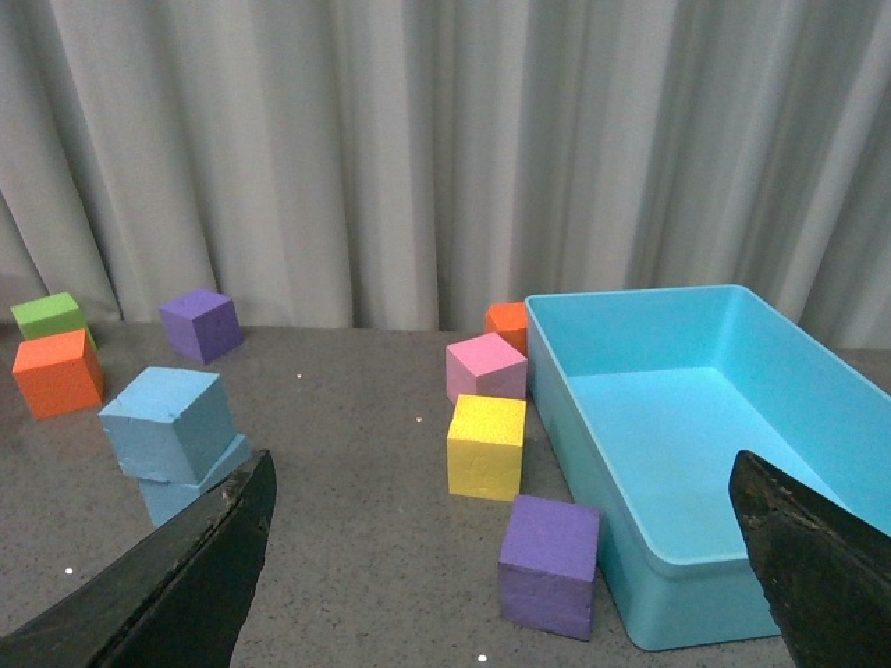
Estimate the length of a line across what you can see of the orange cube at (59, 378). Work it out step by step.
True span ≈ 8.0 cm
Edges: (48, 337), (68, 411)
Span in pixels = √((68 - 48)² + (411 - 337)²) = 77 px
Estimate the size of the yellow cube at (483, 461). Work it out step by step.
True span ≈ 8.3 cm
Edges: (480, 498), (489, 397)
Span in pixels = √((489 - 480)² + (498 - 397)²) = 101 px
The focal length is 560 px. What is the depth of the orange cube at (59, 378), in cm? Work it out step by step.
Depth = focal length · true span / span in pixels = 560 · 8.0 / 77 = 58.2 cm
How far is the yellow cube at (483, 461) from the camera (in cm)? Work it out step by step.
Depth = focal length · true span / span in pixels = 560 · 8.3 / 101 = 46.0 cm
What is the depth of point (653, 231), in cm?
67.4
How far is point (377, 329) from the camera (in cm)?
74.3
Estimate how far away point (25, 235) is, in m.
0.653
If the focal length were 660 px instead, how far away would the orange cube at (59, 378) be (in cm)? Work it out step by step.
Depth = focal length · true span / span in pixels = 660 · 8.0 / 77 = 68.6 cm
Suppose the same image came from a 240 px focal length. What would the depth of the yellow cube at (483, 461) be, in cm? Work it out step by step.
Depth = focal length · true span / span in pixels = 240 · 8.3 / 101 = 19.7 cm
